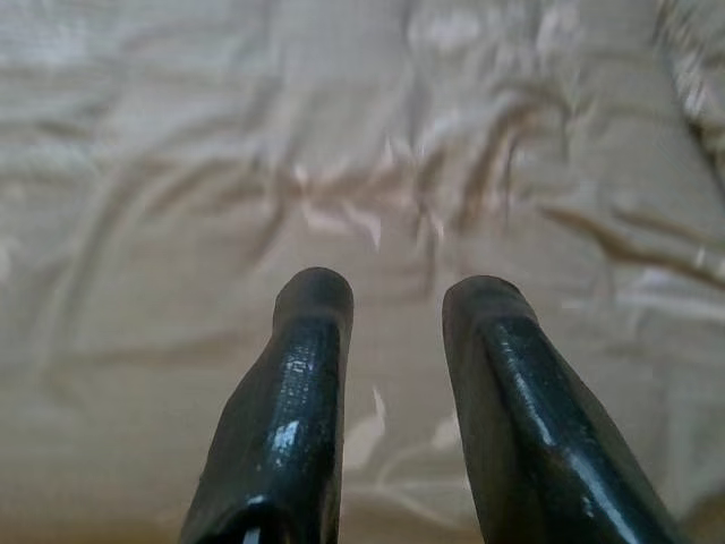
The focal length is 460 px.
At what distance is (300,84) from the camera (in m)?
0.413

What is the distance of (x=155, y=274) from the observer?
0.324 metres

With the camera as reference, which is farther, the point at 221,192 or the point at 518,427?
the point at 221,192

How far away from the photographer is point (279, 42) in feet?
1.424

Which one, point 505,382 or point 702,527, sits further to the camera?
point 702,527

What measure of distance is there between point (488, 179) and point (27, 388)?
1.193 feet

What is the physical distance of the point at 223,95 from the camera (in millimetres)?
399

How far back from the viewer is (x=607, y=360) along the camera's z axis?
0.321 m

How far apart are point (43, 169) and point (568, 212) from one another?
0.417 m

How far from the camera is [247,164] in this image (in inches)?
14.54

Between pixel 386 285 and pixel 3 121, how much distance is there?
0.334 metres

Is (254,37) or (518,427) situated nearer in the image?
(518,427)

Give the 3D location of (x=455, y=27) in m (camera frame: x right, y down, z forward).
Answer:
(0.096, -0.249, 0.465)

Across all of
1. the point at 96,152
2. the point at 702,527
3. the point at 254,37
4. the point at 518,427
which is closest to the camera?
the point at 518,427

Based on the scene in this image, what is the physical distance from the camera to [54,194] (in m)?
0.343

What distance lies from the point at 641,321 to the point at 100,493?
38.2cm

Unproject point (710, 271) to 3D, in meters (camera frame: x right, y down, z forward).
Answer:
(0.272, 0.001, 0.351)

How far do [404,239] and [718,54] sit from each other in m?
0.344

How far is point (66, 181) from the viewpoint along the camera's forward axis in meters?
0.348

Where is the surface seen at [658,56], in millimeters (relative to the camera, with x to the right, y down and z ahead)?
(311, -225, 474)

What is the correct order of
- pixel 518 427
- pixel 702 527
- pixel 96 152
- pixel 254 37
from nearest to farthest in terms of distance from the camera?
pixel 518 427 → pixel 702 527 → pixel 96 152 → pixel 254 37

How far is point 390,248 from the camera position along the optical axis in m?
0.348

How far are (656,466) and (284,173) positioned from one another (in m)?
0.338
